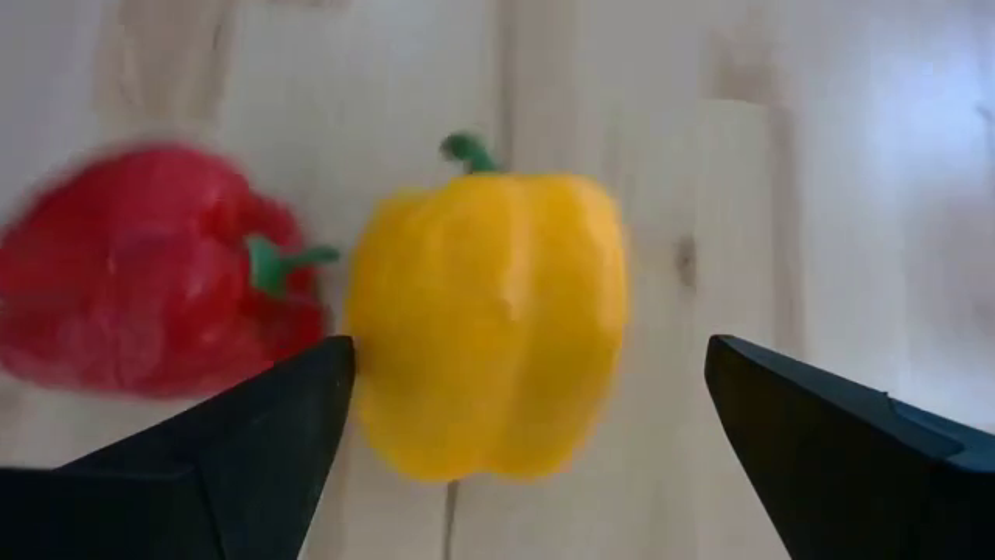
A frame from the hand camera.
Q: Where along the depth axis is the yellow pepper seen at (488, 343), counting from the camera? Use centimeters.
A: about 10.4 centimeters
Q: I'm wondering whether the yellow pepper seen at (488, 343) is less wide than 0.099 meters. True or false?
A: true
